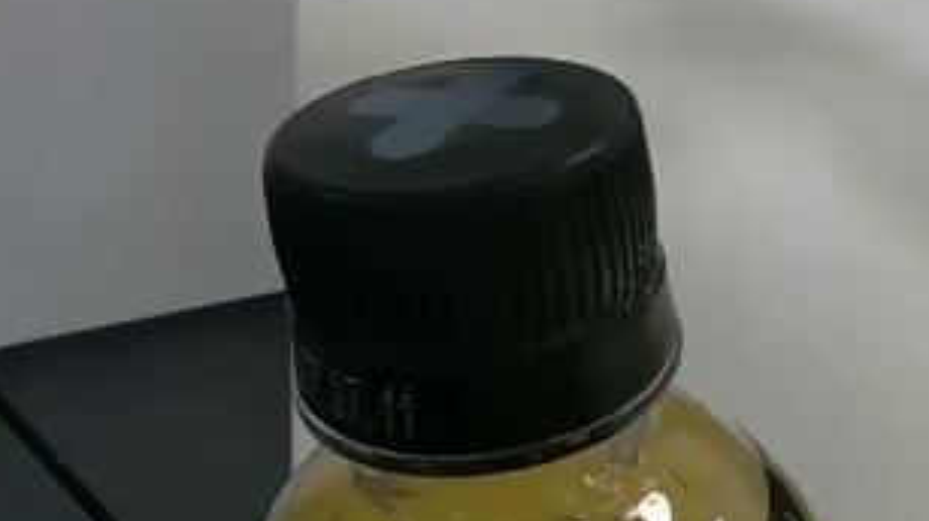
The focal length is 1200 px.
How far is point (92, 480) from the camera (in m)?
1.624
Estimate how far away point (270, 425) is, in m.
1.702
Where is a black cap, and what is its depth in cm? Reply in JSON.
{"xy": [452, 265], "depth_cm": 8.1}
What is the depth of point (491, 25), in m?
0.803
